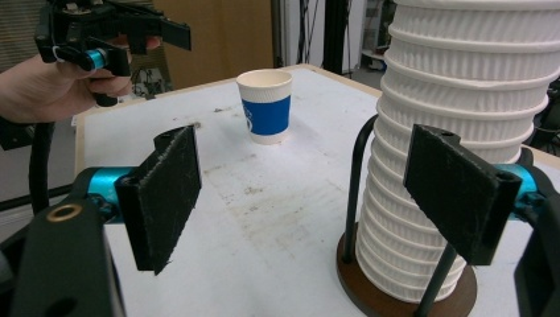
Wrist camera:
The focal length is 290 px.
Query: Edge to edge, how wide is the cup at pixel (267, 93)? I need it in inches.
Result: 2.5 inches.
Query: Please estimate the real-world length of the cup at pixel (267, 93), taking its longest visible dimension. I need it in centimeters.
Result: 11.6 centimeters.
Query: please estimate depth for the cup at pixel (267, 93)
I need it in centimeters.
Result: 37.8 centimeters.
